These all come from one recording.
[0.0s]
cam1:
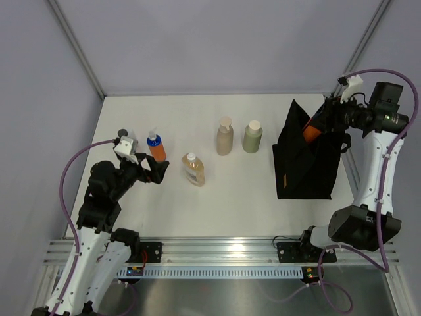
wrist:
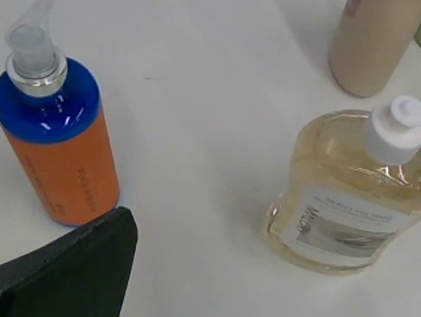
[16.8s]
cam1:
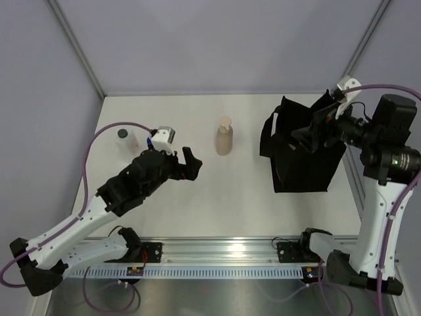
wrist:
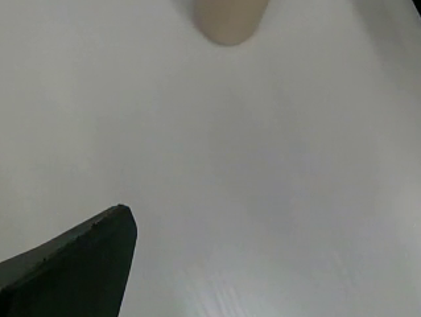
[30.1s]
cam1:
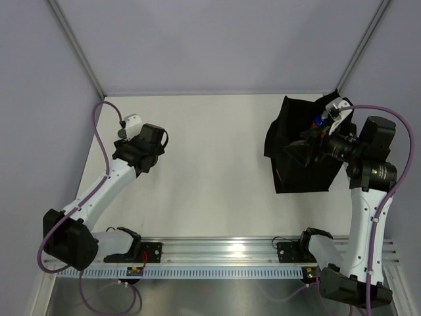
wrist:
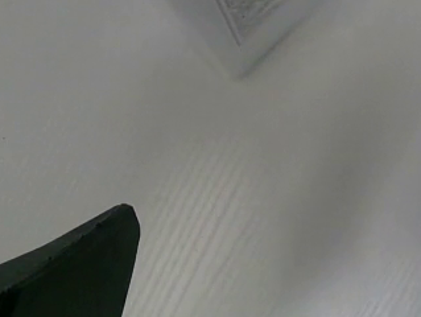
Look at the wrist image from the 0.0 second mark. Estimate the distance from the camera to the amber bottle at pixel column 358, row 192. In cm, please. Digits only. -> 28
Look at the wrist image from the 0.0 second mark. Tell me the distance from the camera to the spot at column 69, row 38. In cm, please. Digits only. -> 48
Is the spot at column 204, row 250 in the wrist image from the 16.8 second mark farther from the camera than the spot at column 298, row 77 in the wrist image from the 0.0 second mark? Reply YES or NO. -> NO.
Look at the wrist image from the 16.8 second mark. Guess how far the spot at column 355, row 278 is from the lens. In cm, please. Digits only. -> 40
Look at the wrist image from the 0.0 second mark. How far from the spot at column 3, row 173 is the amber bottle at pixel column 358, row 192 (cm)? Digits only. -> 28
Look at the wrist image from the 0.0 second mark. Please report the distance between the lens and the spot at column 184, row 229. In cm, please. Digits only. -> 40
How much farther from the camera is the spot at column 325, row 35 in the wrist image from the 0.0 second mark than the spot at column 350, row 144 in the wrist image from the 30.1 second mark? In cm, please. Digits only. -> 20
